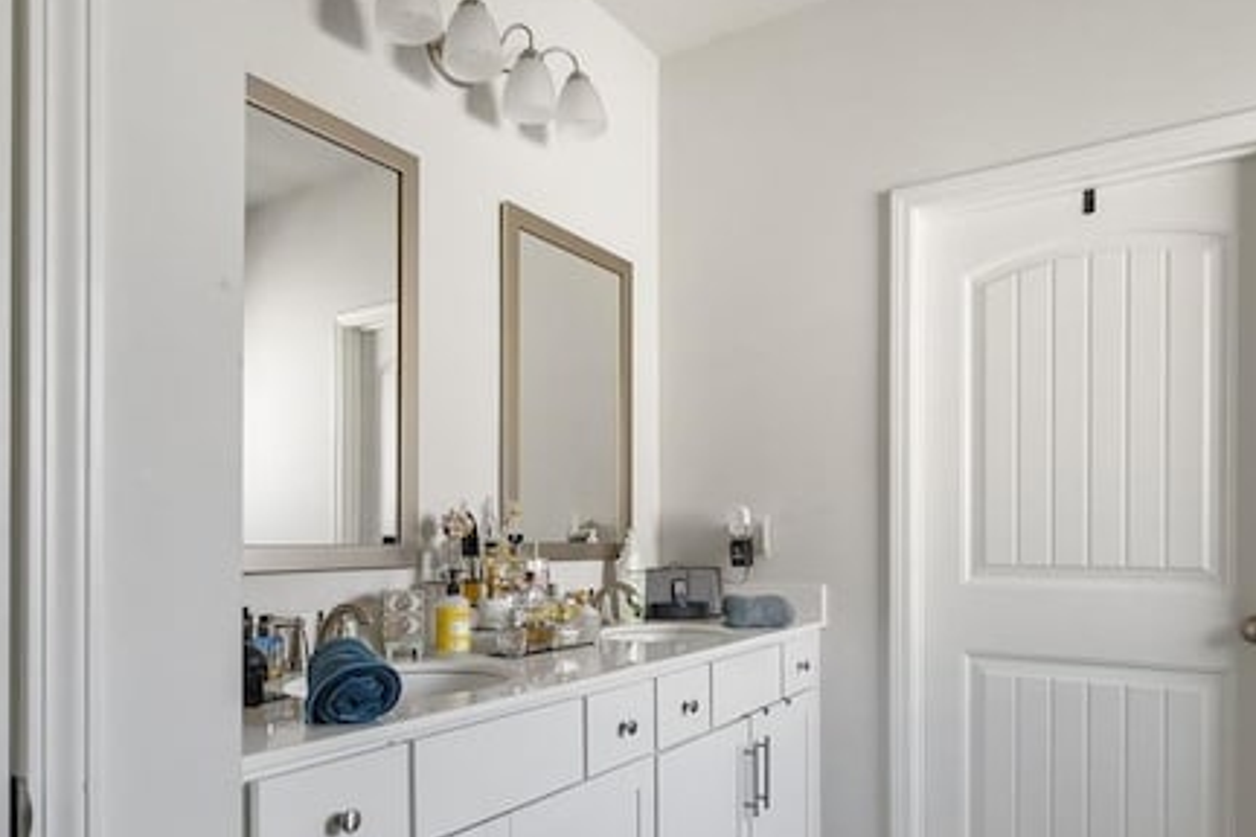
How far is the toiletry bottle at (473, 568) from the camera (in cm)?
197.4
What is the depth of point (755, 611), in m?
2.293
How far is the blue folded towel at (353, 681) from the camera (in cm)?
114.9
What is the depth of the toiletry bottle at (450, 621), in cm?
179.3
